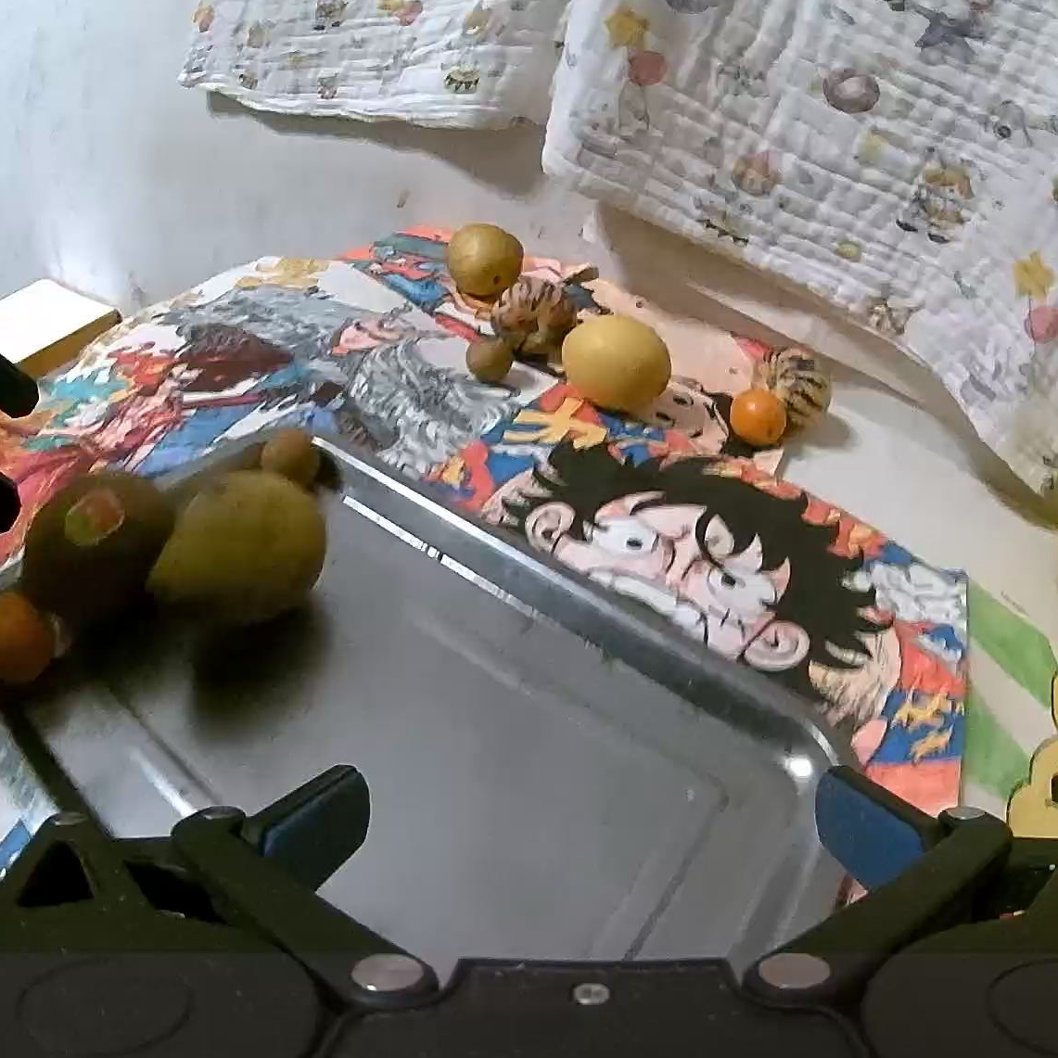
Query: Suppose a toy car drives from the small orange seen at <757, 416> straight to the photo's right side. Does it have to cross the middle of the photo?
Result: no
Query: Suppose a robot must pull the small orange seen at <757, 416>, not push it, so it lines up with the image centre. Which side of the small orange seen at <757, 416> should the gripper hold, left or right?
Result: left
